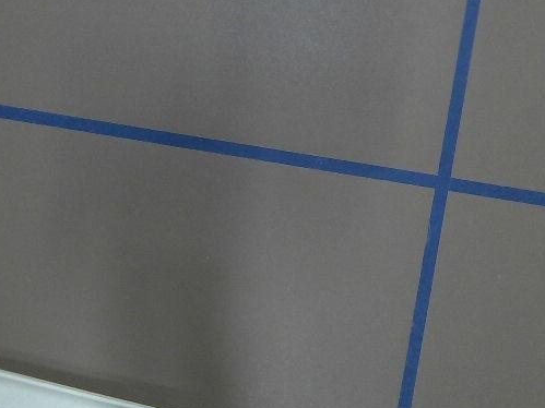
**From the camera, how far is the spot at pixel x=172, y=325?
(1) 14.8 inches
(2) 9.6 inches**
(1) 14.8 inches

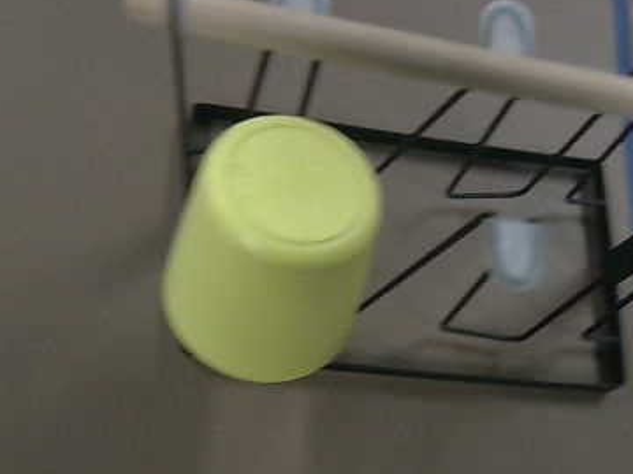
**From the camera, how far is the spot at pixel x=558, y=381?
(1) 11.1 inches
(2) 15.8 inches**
(2) 15.8 inches

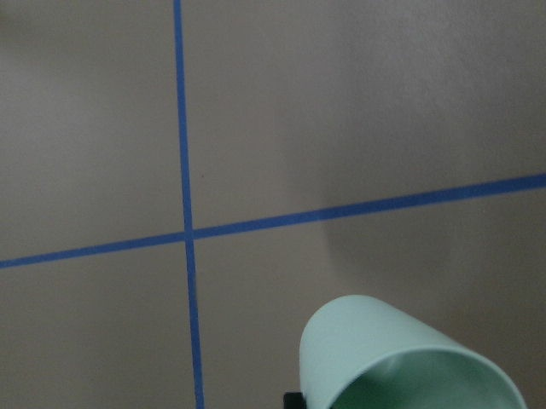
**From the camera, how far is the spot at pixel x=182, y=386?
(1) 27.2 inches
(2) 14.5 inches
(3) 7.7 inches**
(2) 14.5 inches

